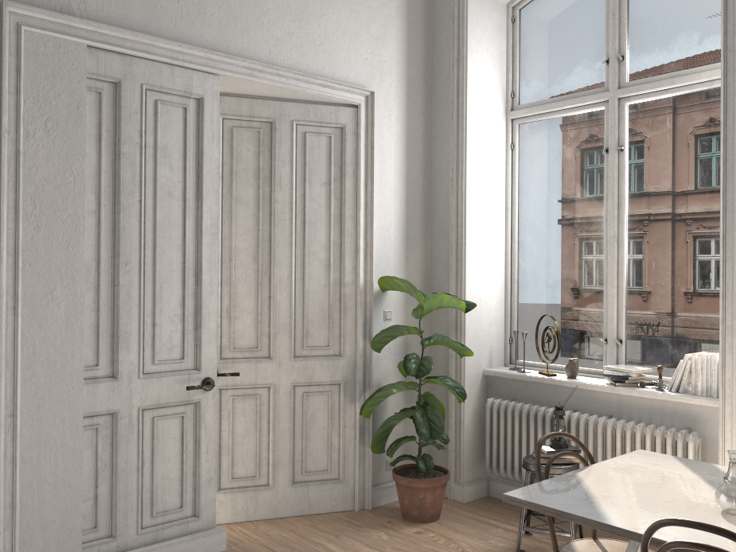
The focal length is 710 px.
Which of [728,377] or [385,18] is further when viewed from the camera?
[385,18]

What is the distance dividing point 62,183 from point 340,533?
266cm

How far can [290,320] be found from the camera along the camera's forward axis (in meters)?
4.76

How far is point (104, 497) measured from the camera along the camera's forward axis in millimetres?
3782

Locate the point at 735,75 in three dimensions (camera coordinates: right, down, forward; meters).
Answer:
(1.93, -1.05, 3.69)

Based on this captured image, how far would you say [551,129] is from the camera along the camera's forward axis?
16.9ft

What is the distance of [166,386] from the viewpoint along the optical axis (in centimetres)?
399

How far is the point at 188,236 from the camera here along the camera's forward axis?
410 centimetres

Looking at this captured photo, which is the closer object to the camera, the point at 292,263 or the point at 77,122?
the point at 77,122

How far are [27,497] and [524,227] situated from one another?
370cm

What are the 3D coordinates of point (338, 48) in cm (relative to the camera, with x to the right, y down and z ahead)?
(-20, -154, 478)

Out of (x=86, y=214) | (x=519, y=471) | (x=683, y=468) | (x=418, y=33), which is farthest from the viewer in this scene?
(x=418, y=33)

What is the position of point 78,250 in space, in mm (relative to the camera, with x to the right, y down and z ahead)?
(-1489, -129, 3643)

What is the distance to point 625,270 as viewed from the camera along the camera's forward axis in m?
4.71

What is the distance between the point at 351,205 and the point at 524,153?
1446 millimetres

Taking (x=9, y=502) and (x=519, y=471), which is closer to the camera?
(x=9, y=502)

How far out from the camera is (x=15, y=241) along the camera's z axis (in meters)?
3.44

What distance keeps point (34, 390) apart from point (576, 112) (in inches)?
152

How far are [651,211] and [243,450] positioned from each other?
311 cm

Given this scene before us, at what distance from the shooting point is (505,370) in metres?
5.19

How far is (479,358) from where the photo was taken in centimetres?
521

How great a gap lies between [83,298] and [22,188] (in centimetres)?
62

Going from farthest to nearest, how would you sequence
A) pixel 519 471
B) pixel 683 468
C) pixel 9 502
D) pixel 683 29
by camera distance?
pixel 519 471 > pixel 683 29 > pixel 9 502 > pixel 683 468
